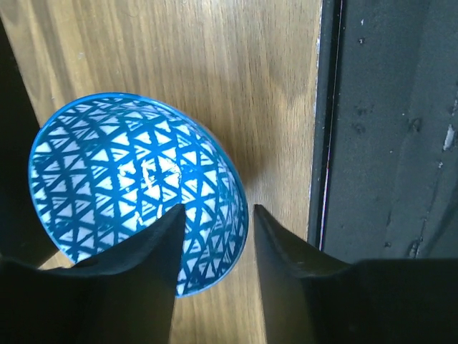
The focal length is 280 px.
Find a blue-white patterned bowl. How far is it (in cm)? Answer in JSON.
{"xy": [117, 158], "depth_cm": 17.8}
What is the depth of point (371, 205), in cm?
18.1
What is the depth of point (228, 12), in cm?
15.2
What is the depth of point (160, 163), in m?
0.183
